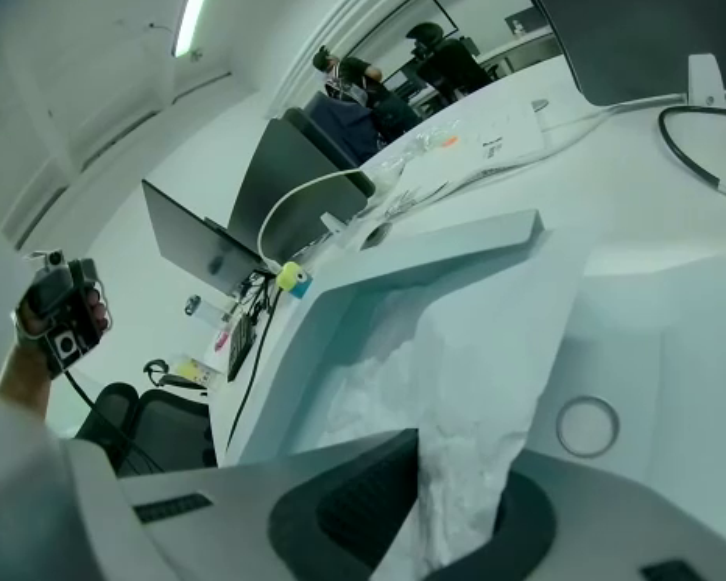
Q1. Does the camera see the open white box @ <430, 256> at a greater distance than the round desk grommet @ <589, 427>? Return a boolean.
A1. true

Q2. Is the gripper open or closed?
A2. The gripper looks closed on some thin white material.

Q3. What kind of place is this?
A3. An office with white desks

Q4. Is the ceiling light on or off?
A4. On

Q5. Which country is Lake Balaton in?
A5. Lake Balaton is in Hungary.

Q6. Work out how far the point at <341, 123> is from the camera's viewpoint. A rough figure will do.
A6. 1085 millimetres

Q7. Is the point at <288, 159> nearer the camera than the point at <589, 197>, or is it the reverse?
A7. the point at <589, 197>

